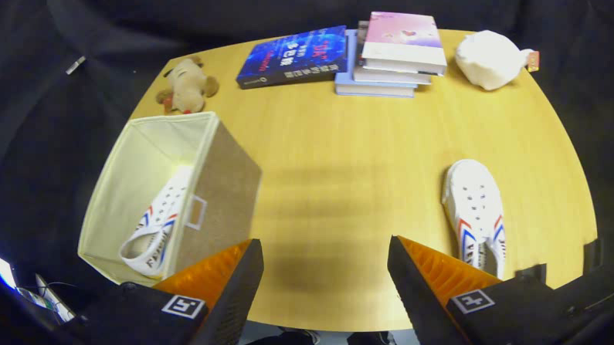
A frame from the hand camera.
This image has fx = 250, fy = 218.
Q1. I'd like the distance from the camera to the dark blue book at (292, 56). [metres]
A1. 0.519 metres

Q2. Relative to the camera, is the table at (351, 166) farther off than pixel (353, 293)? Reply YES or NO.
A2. YES

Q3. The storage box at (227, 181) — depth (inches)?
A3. 13.1 inches

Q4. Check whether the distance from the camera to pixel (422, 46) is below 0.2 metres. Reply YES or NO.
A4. NO

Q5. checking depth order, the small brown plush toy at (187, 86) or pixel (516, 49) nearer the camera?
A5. pixel (516, 49)

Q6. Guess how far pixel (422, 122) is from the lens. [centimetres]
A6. 42.4 centimetres

